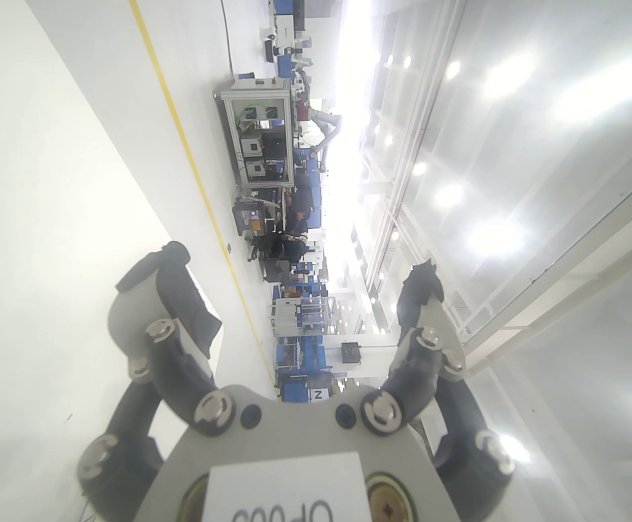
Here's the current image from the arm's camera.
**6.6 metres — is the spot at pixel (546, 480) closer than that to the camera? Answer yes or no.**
Yes.

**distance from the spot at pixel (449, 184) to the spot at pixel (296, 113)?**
approx 3.32 metres

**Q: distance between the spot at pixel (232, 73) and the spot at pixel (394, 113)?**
The distance is about 4.04 metres.

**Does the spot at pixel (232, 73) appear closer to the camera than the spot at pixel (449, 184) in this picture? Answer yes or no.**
Yes.

